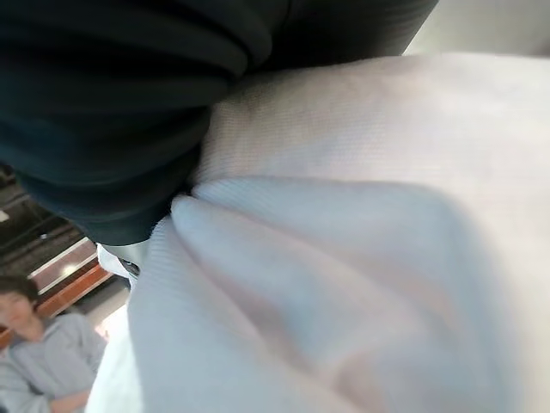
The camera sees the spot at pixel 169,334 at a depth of 6.7 centimetres.
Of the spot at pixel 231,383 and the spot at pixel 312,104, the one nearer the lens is the spot at pixel 231,383.
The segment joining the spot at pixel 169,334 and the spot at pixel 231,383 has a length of 1.9 centimetres.
